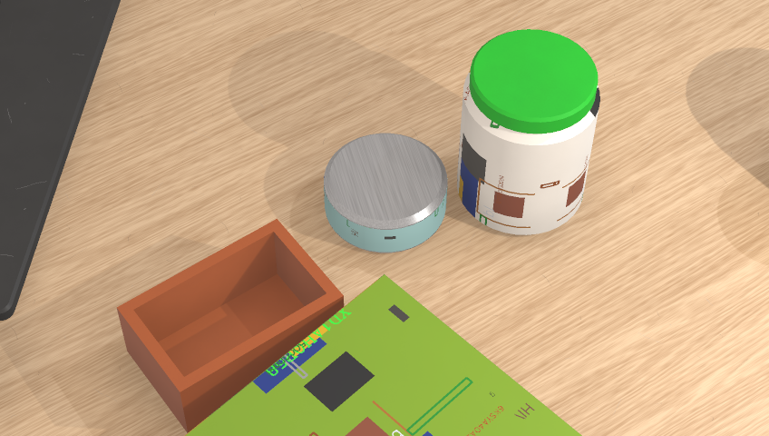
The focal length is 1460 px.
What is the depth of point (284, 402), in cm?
86.5
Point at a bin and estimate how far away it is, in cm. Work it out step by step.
Pixel: (225, 319)
Opposite edges: (145, 375), (302, 248)
Apparent span = √((302 − 145)² + (375 − 248)²) = 202 px
Real span ≈ 12.7 cm
Distance from the camera = focal length × real span / apparent span = 1460 × 12.7 / 202 = 91.8 cm
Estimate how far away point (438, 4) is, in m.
1.152
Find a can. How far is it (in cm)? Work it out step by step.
Pixel: (385, 193)
Opposite edges: (324, 193), (446, 193)
Apparent span = 446 − 324 = 122 px
Real span ≈ 8.3 cm
Distance from the camera = focal length × real span / apparent span = 1460 × 8.3 / 122 = 99.3 cm
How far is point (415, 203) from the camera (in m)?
0.984
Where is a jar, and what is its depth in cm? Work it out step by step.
Pixel: (527, 131)
Opposite edges: (519, 233), (537, 30)
Apparent span = √((537 − 519)² + (233 − 30)²) = 204 px
Real span ≈ 14.0 cm
Distance from the camera = focal length × real span / apparent span = 1460 × 14.0 / 204 = 100.2 cm
